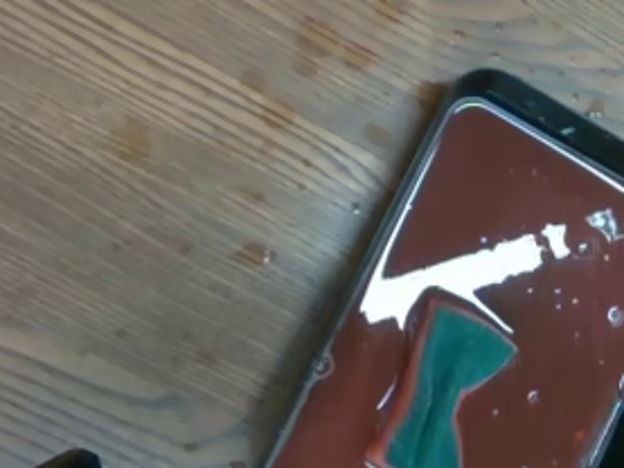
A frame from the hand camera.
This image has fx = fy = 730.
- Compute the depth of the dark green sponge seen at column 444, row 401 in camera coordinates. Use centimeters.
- 40.2 cm
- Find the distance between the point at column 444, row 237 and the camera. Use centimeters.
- 40.6 cm
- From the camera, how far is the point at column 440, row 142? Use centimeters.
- 40.7 cm
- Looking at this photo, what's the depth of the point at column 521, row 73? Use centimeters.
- 41.4 cm
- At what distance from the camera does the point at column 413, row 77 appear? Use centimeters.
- 41.3 cm
